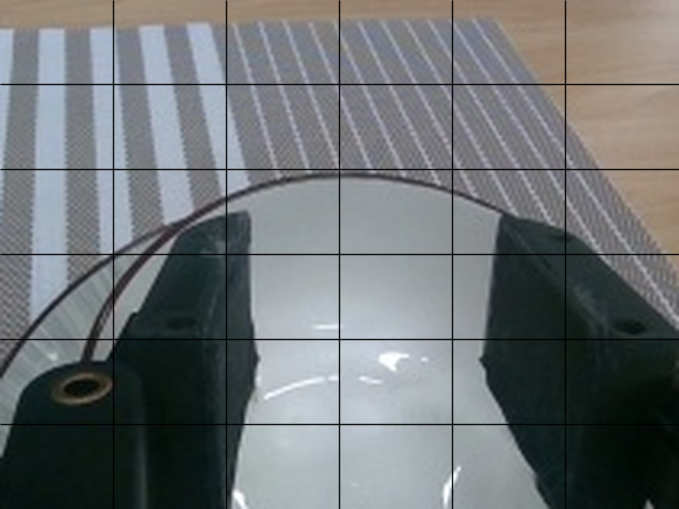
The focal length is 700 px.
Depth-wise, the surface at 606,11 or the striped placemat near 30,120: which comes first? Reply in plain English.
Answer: Looks like the striped placemat near 30,120.
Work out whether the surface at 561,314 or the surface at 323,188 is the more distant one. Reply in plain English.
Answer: That's the surface at 323,188.
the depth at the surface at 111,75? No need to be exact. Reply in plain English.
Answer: It's 302mm away.
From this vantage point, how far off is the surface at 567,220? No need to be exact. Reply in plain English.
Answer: Looks like 281mm.
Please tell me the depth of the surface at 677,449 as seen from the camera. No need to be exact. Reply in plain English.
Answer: Looks like 73mm.
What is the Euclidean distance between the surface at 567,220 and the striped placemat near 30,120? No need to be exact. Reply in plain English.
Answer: Roughly 219mm in a straight line.
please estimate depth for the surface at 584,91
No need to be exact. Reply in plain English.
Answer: The depth is 344mm.
